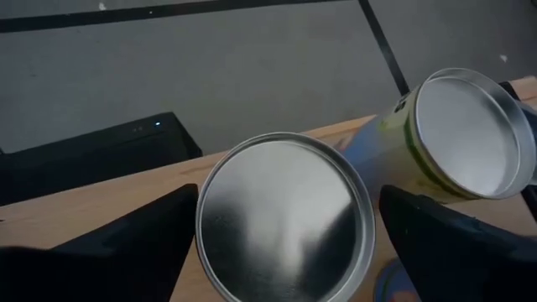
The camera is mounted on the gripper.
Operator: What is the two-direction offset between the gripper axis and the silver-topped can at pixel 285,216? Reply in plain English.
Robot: The lateral and vertical move bringing the gripper in line with the silver-topped can at pixel 285,216 is 0.4 centimetres left and 0.6 centimetres down.
